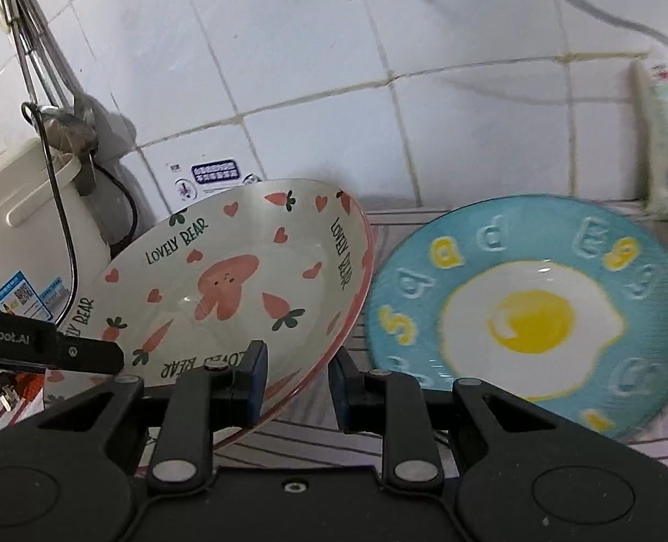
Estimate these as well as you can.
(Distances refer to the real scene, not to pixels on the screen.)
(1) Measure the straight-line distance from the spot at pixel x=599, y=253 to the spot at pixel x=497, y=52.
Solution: ~6.6 in
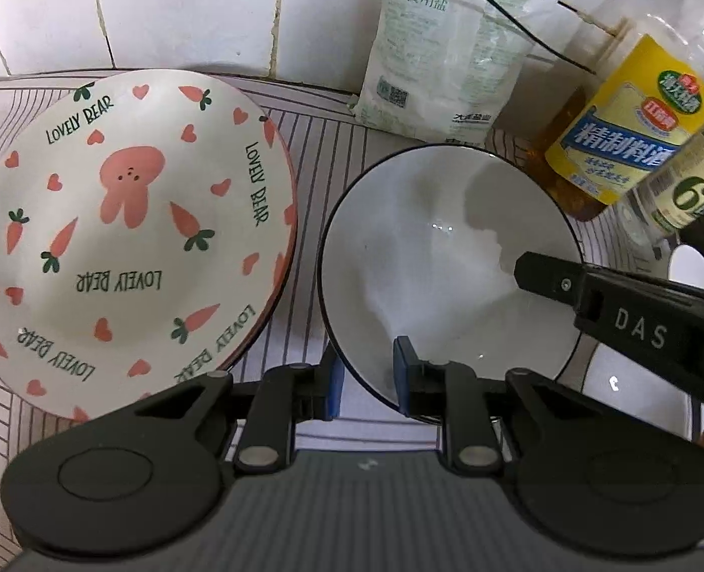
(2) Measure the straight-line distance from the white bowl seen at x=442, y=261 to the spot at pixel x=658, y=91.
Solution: ~6.9 in
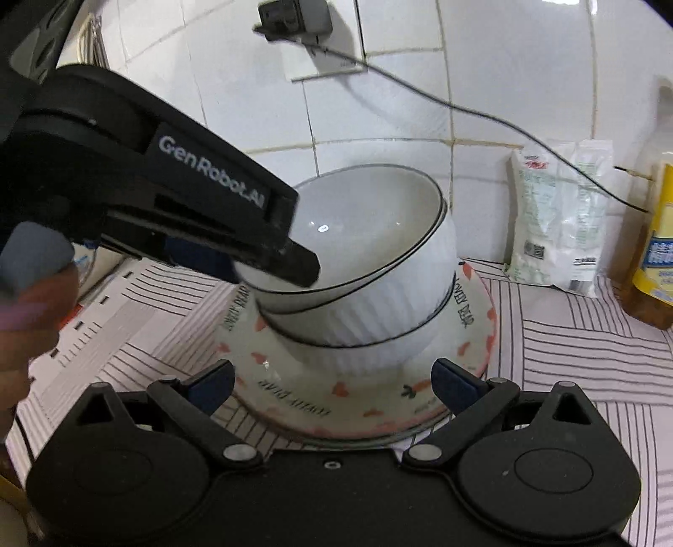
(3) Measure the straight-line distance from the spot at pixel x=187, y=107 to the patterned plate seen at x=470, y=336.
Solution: ~17.4 in
